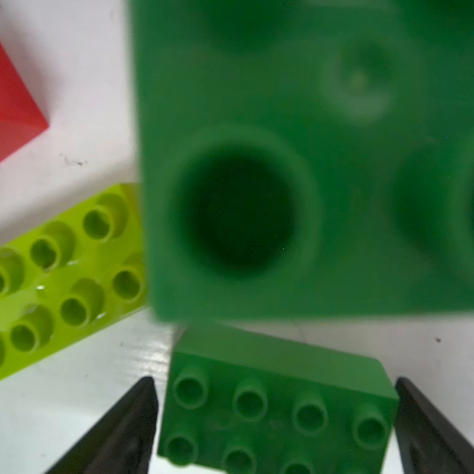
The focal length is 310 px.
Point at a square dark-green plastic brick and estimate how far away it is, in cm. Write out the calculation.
Position in the image: (282, 411)
Edges: (168, 389), (389, 437)
Size in the image = √((389 − 168)² + (437 − 389)²) = 226 px
True size ≈ 6.0 cm
Distance = focal length × true size / size in the image = 310 × 6.0 / 226 = 8.2 cm
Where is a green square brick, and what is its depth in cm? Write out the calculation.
Position in the image: (54, 286)
Edges: (24, 234), (81, 338)
Size in the image = √((81 − 24)² + (338 − 234)²) = 119 px
True size ≈ 3.1 cm
Distance = focal length × true size / size in the image = 310 × 3.1 / 119 = 8.1 cm
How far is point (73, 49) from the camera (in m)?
0.097
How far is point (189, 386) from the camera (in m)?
0.084
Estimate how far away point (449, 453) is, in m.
0.067
